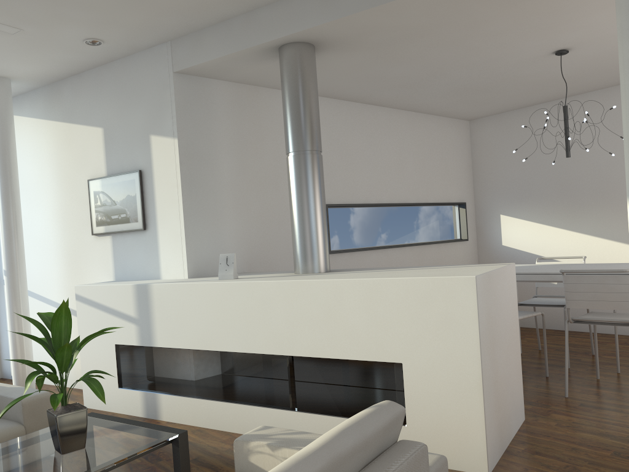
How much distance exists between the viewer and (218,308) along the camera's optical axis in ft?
9.99

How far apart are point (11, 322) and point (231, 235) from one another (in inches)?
71.0

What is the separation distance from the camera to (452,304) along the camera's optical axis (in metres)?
2.34

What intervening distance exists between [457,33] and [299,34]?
949mm

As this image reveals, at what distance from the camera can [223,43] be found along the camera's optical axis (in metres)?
3.32

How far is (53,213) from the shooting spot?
434 centimetres

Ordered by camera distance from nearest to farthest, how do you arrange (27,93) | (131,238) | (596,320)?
(596,320) → (131,238) → (27,93)

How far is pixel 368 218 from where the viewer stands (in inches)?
193

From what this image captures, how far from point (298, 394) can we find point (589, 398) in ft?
5.73

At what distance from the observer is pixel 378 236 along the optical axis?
498 centimetres

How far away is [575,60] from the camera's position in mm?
3934

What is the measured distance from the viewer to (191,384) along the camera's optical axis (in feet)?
10.6

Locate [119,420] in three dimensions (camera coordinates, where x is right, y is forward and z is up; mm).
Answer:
(-889, 2482, -774)

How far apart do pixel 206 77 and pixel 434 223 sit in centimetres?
283

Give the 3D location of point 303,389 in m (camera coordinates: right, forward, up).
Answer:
(-0.05, 2.77, -0.71)

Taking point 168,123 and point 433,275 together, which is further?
point 168,123

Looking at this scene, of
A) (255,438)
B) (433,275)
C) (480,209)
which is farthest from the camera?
(480,209)

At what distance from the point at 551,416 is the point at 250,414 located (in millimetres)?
1625

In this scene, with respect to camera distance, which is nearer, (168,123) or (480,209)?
(168,123)

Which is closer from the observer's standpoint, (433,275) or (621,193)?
(433,275)

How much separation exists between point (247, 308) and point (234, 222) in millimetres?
1060

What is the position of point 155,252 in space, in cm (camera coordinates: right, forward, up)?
(-110, 374, -1)

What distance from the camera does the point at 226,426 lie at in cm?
306
